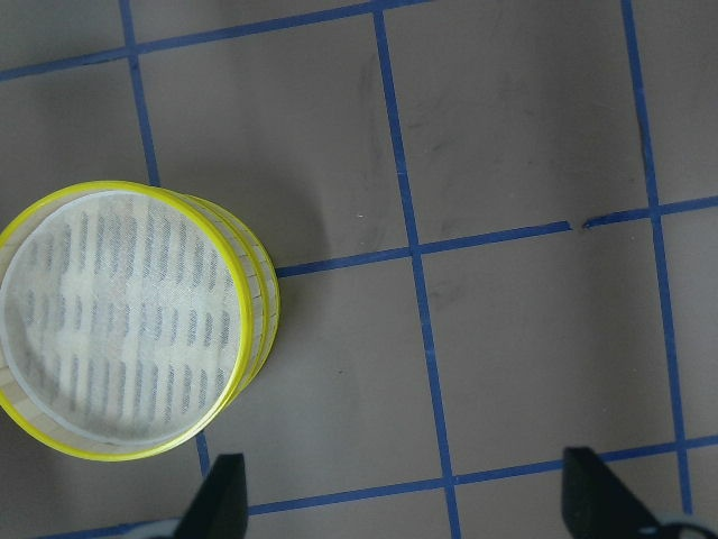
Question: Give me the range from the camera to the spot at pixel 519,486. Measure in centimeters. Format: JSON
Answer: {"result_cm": 52.8}

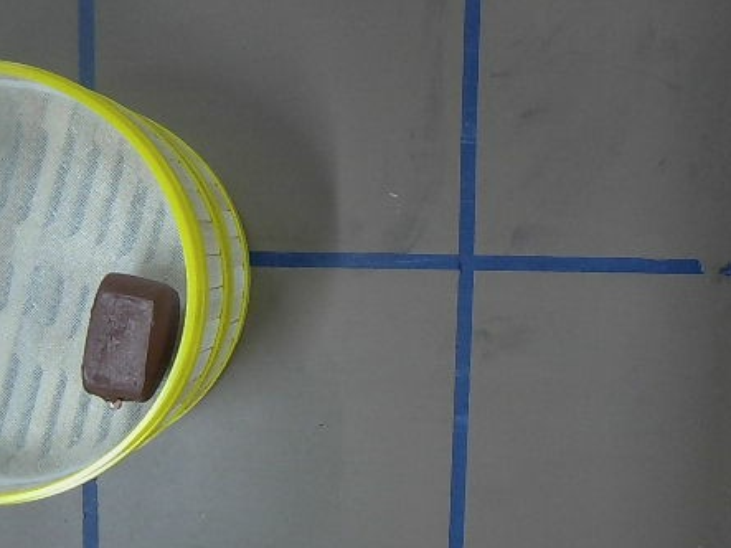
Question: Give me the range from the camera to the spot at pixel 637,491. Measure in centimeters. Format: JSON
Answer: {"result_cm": 49.6}

